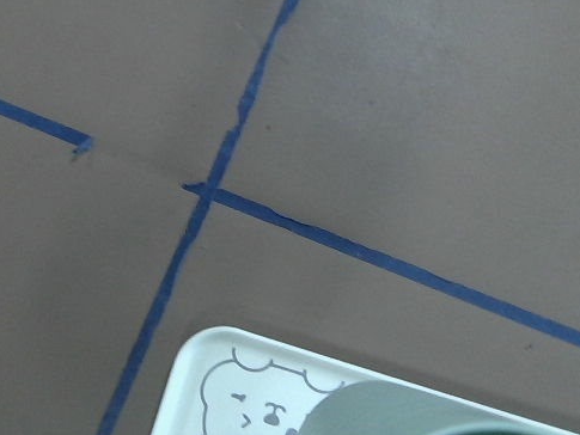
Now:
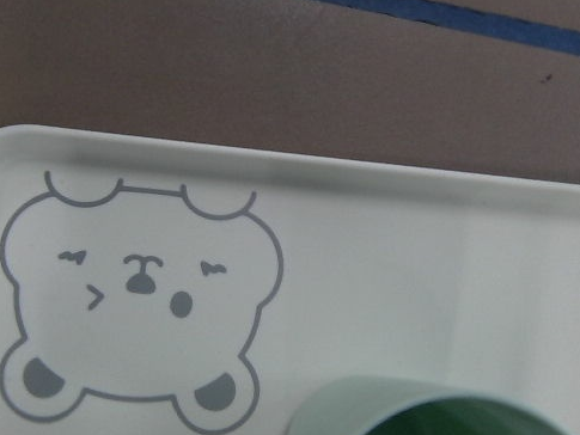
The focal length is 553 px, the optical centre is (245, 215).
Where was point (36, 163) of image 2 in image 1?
[229, 342]
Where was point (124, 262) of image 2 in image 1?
[265, 405]
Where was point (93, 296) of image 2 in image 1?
[245, 421]
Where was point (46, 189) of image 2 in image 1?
[231, 357]
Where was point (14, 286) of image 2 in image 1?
[205, 406]
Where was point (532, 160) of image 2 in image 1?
[508, 394]
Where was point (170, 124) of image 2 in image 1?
[304, 333]
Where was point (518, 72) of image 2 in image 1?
[511, 340]
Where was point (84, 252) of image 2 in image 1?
[244, 395]
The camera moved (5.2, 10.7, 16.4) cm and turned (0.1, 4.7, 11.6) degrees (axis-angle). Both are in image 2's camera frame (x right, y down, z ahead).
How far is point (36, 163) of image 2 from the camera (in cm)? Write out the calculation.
In image 1: (229, 342)
Lens distortion: small
Corrected for the turn = (229, 342) rotated by (-0.1, -4.7, -11.6) degrees = (210, 349)
Disparity in y = 349 − 163 = 186 px
Pixels from centre = 349 − 215 = 134 px
Depth = (focal length × move down − pixels from centre × move ahead) ÷ disparity = (553 × 10.7 − 134 × 16.4) ÷ 186 = (5917.1 − 2197.6) ÷ 186 = 3719.5 ÷ 186 = 20.0 cm
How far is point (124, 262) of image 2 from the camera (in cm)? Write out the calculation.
In image 1: (265, 405)
Lens distortion: small
Corrected for the turn = (265, 405) rotated by (-0.1, -4.7, -11.6) degrees = (258, 402)
Disparity in y = 402 − 262 = 140 px
Pixels from centre = 402 − 215 = 187 px
Depth = (focal length × move down − pixels from centre × move ahead) ÷ disparity = (553 × 10.7 − 187 × 16.4) ÷ 140 = (5917.1 − 3066.8) ÷ 140 = 2850.3 ÷ 140 = 20.4 cm
